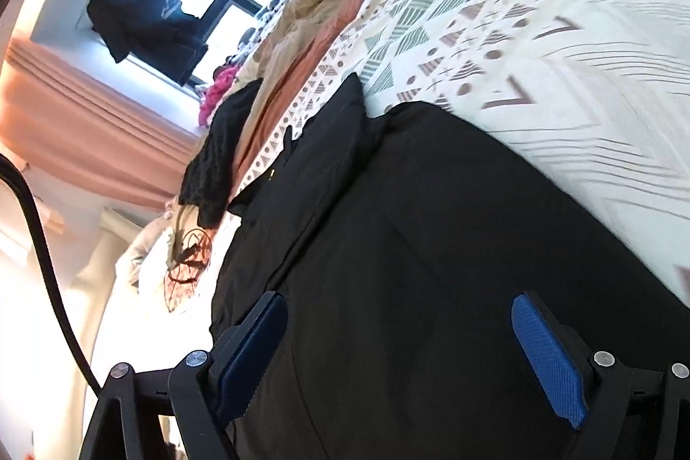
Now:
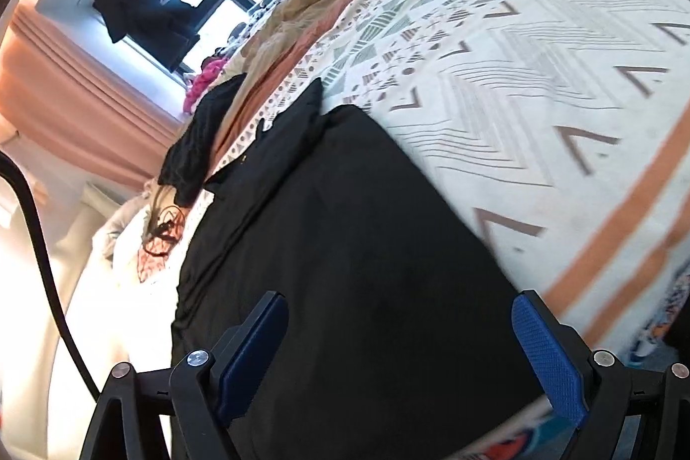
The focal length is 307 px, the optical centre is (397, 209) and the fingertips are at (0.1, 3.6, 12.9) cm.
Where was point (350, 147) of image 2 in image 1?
[434, 162]
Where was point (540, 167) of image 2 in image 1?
out of view
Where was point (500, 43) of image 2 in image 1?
[619, 20]
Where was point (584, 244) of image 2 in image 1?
out of view
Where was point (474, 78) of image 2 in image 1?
[607, 66]
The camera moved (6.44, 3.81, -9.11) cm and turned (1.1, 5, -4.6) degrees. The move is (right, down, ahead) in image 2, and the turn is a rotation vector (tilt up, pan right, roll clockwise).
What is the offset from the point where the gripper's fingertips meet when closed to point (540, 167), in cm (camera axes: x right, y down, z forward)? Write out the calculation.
Match in image 1: out of view, so can't triangulate
Depth ~ 18.0 cm
Right of the camera ~ 9.1 cm
Down from the camera ~ -2.7 cm
From the fingertips = (right, down, depth) - fingertips = (9.1, -2.7, 18.0) - (0.1, 3.6, 12.9) = (9.0, -6.3, 5.1) cm
Would the fingertips close on that exact spot? no
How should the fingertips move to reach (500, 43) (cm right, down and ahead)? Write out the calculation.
Match in image 1: (619, 20)
Lens distortion: too large to triangulate
Depth ~ 26.6 cm
Right of the camera ~ 10.5 cm
Down from the camera ~ -16.9 cm
From the fingertips = (right, down, depth) - fingertips = (10.5, -16.9, 26.6) - (0.1, 3.6, 12.9) = (10.4, -20.5, 13.7) cm
Would the fingertips close on that exact spot? no
